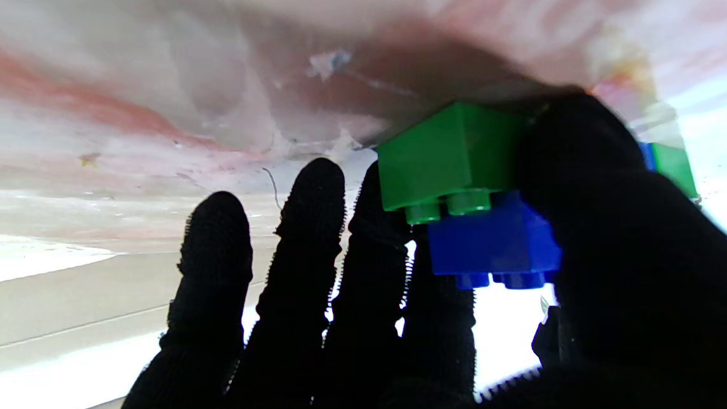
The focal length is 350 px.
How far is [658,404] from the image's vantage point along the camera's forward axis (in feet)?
0.146

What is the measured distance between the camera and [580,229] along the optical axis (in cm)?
6.4

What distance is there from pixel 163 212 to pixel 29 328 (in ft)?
0.900

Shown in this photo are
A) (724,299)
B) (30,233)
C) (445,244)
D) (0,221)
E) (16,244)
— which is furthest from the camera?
(16,244)

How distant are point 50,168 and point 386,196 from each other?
96mm

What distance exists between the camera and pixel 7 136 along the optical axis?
2.85 inches

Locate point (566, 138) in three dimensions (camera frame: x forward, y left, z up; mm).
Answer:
(73, -41, 13)

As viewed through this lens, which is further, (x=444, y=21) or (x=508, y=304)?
(x=508, y=304)

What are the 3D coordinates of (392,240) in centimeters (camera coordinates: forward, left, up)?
(11.0, -0.9, -1.1)

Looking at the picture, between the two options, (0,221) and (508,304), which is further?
(508,304)

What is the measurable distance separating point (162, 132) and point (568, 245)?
0.089m

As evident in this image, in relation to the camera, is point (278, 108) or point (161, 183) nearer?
point (278, 108)

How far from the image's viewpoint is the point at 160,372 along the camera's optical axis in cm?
9.2

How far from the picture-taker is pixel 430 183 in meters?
0.085

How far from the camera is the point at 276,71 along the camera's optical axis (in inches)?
2.38

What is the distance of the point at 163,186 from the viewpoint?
0.396ft

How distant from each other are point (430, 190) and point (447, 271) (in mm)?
26

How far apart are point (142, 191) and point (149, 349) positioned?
299 millimetres

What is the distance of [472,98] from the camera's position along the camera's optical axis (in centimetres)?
7.7

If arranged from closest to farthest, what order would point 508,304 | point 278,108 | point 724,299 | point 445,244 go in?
point 724,299, point 278,108, point 445,244, point 508,304

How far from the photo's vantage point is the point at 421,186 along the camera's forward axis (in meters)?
0.087

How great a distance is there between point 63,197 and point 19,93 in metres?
0.085

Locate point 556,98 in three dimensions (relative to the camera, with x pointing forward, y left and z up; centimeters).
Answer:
(8.1, -4.3, 2.4)
